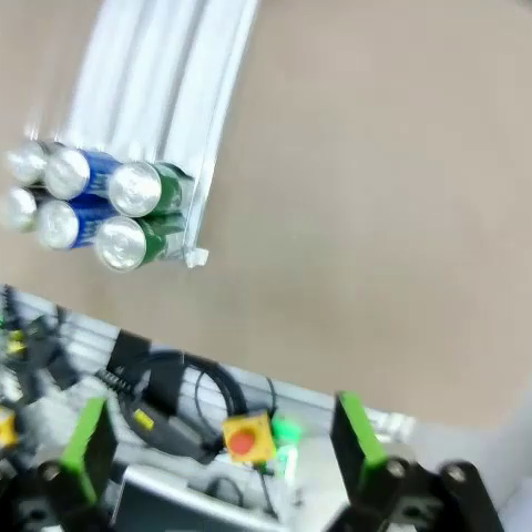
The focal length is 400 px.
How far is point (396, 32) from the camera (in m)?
0.398
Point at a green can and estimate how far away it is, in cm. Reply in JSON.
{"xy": [144, 188], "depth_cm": 34.4}
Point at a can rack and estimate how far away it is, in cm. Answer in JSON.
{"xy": [154, 88], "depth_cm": 46.0}
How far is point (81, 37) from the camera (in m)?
0.474
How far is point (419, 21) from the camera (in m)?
0.388
